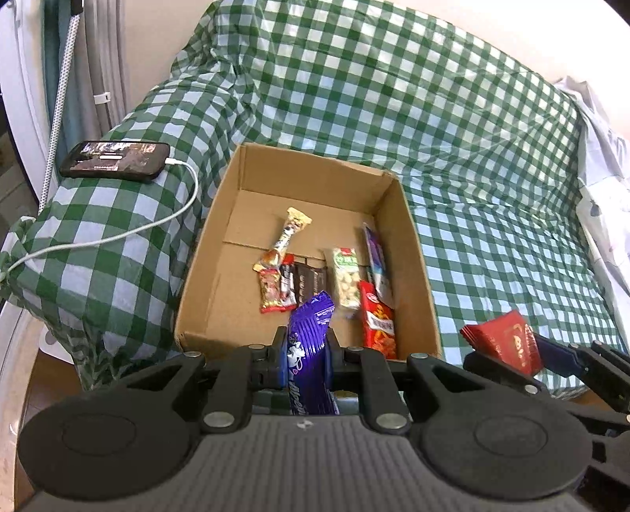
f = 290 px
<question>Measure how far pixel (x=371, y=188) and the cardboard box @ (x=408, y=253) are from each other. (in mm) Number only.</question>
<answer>157</answer>
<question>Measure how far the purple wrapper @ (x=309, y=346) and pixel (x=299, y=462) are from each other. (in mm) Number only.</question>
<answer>77</answer>
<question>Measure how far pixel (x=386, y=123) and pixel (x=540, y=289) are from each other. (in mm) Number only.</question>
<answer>580</answer>
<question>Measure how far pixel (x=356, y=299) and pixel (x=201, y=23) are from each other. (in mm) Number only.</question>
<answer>765</answer>
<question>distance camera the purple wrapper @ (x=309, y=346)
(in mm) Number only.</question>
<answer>124</answer>
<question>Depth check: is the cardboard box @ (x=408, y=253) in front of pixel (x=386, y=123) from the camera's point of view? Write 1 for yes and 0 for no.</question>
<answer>1</answer>
